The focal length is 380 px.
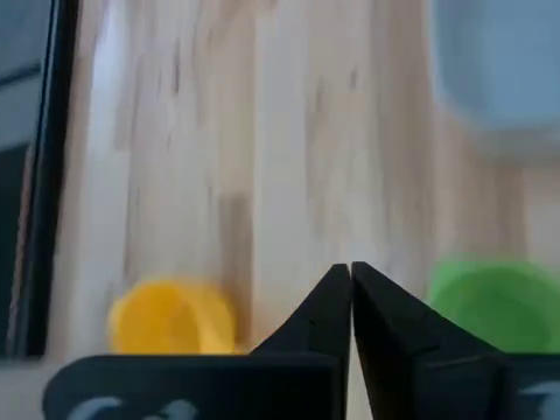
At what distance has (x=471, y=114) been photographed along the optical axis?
216 millimetres

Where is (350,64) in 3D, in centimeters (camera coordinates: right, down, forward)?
(4.9, -10.1, 25.9)

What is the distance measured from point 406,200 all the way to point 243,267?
0.125 m

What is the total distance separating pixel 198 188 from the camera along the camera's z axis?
307 mm

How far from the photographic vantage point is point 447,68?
226 mm

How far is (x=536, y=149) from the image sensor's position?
0.196 m

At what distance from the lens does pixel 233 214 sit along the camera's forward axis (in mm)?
287

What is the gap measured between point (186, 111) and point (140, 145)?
0.055m

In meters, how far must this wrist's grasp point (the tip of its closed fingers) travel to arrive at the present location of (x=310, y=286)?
0.144

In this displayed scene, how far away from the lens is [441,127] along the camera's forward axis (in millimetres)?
223

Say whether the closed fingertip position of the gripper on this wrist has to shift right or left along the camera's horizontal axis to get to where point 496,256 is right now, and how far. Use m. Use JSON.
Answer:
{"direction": "right", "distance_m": 0.100}

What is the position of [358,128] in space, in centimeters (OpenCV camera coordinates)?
(5.3, -5.4, 24.9)

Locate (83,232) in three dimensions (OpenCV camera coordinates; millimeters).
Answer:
(-182, 21, 366)

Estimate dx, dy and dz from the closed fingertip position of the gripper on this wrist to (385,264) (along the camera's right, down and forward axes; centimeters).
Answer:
(4.5, 1.3, 11.9)

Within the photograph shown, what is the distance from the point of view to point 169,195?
0.321m

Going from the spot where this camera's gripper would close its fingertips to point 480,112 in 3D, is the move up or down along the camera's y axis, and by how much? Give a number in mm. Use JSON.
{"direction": "up", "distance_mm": 78}

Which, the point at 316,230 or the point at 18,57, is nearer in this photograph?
the point at 316,230

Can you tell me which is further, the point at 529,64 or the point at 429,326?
the point at 529,64

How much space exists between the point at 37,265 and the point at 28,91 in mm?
185

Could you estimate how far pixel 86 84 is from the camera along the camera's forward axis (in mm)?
399

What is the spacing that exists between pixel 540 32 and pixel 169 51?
0.290 meters

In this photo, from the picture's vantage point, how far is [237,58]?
0.309 metres

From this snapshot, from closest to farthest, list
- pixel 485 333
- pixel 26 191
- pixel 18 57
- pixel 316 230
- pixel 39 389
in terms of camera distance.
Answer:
pixel 485 333 < pixel 316 230 < pixel 39 389 < pixel 26 191 < pixel 18 57

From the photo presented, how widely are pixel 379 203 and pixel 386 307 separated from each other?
0.168 metres

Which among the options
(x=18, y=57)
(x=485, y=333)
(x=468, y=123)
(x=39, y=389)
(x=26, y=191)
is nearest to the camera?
(x=485, y=333)

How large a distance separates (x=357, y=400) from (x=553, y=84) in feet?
0.703
